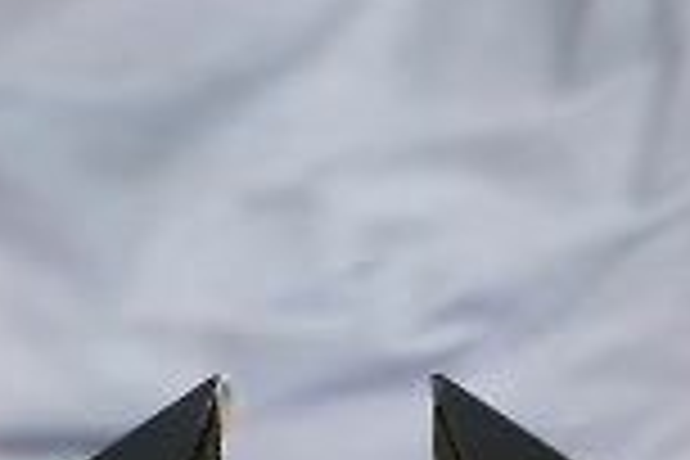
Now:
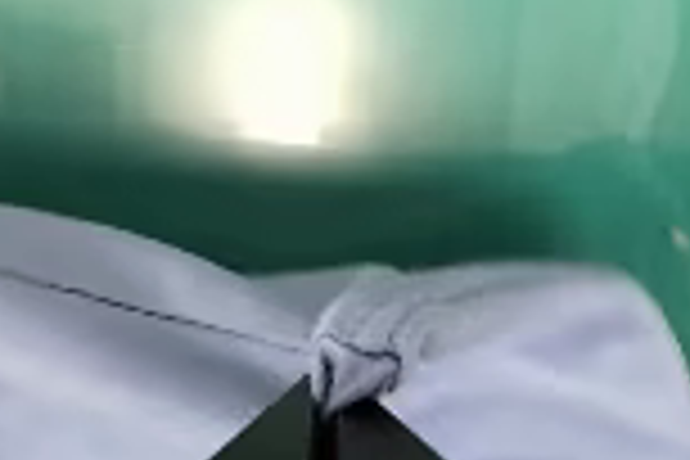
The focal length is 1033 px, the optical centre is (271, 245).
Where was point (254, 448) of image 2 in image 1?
on the gripper
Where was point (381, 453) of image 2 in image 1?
on the gripper
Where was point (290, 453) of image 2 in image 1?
on the gripper
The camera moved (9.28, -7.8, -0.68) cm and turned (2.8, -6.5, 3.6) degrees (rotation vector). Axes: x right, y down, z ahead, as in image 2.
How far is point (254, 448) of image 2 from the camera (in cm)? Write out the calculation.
Same point in image 1: it moves with the camera, so can't triangulate
Depth by eye ~ 13.6 cm
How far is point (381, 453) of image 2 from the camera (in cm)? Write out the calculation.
Same point in image 1: it moves with the camera, so can't triangulate
Depth by eye ~ 13.6 cm
